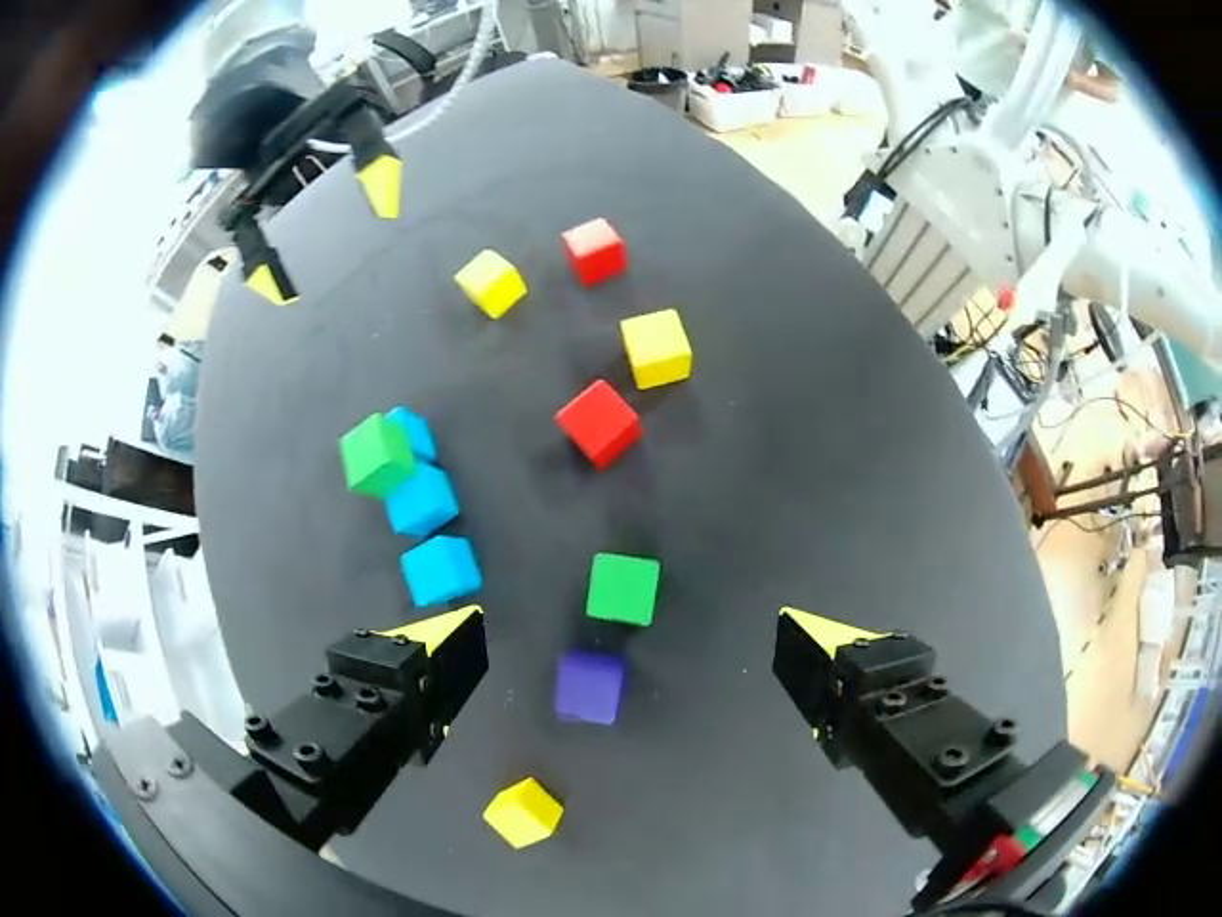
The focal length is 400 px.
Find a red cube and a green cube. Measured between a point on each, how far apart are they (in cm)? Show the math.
Red cube: pixel (600, 421), depth ~ 19.8 cm
Green cube: pixel (621, 593), depth ~ 17.8 cm
Difference in the image plane ~ 8.1 cm
Depth difference = 19.8 - 17.8 = 2.0 cm
Distance = sqrt(difference in the image plane**2 + depth difference**2) = sqrt(8.1**2 + 2.0**2) = 8.3 cm
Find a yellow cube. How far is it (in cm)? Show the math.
Position in the image: (655, 339)
Edge pixels: (649, 315), (667, 383)
Apparent span = sqrt((667 - 649)**2 + (383 - 315)**2) = 70 px
Real span ~ 3.9 cm
Depth = focal length * real span / apparent span = 400 * 3.9 / 70 = 22.3 cm
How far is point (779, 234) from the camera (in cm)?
25.0
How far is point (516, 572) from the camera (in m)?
0.21
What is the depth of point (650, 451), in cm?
22.2
